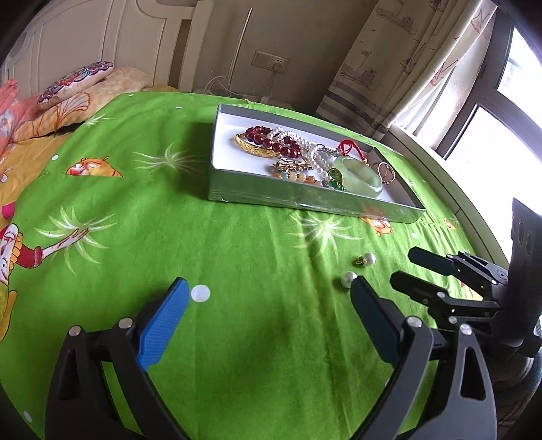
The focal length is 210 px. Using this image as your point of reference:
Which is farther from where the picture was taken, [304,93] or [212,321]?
[304,93]

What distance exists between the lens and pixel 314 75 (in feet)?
2.95

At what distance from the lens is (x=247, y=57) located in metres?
0.78

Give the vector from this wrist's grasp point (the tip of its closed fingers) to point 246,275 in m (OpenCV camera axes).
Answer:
(-0.016, 0.001, 0.008)

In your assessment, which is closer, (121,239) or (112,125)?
(121,239)

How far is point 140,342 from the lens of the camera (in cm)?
5.8

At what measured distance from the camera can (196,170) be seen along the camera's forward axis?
193mm

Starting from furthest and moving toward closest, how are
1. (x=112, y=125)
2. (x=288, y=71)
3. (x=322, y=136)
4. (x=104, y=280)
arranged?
(x=288, y=71) → (x=322, y=136) → (x=112, y=125) → (x=104, y=280)

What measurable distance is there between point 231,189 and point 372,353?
172 mm

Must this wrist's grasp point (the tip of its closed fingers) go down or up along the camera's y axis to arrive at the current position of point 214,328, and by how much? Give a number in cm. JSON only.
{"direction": "down", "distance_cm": 2.7}

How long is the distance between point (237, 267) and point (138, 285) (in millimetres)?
69

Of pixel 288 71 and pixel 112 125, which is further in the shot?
pixel 288 71

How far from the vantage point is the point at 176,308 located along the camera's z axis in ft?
0.30

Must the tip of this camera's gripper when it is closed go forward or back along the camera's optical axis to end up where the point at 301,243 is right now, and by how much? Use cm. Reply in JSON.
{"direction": "forward", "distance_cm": 4.2}

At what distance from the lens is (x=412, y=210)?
23.3 centimetres

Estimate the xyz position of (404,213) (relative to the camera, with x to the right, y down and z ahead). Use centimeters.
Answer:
(18.0, -1.3, 23.7)

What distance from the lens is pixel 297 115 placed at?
0.41 m

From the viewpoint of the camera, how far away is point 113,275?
104 millimetres

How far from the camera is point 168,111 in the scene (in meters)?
0.26

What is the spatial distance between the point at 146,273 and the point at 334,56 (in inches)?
48.34

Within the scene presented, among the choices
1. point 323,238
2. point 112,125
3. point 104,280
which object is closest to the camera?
point 104,280

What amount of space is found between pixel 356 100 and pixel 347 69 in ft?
0.49

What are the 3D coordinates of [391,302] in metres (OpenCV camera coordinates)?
(0.056, 0.037, 0.080)

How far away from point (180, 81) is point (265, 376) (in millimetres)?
1099

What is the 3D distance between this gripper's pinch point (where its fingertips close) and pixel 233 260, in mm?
29

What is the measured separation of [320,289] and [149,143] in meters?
0.23

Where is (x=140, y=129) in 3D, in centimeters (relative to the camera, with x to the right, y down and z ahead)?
(-16.8, -12.1, 21.3)
